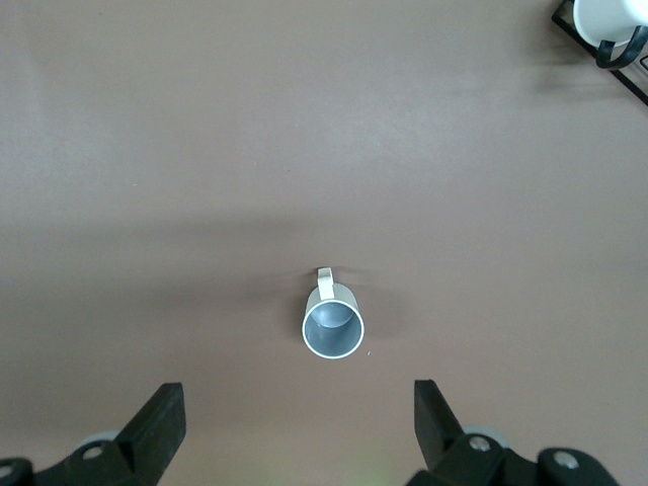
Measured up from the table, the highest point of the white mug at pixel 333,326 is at 0.091 m.
